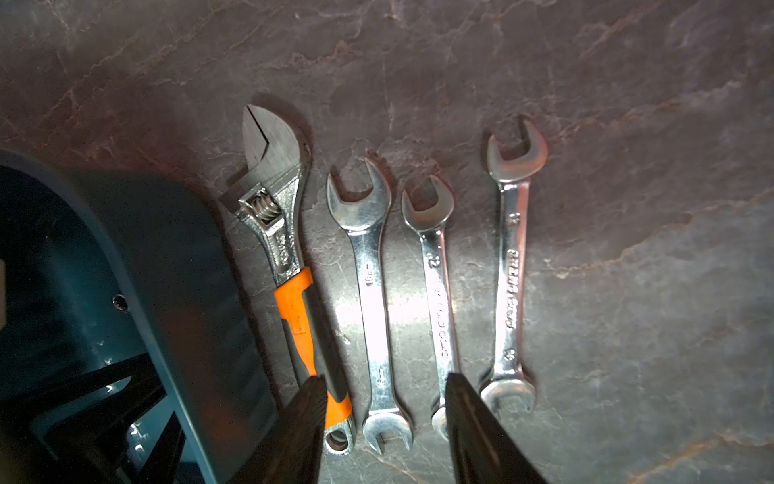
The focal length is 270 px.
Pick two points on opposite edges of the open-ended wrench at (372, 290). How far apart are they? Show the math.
True span ≈ 14.2 cm
Edges: (359, 200), (395, 433)
Span in the image = √((395 - 359)² + (433 - 200)²) = 236 px
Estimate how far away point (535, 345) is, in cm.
15.0
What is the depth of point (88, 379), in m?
0.16
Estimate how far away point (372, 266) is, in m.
0.15
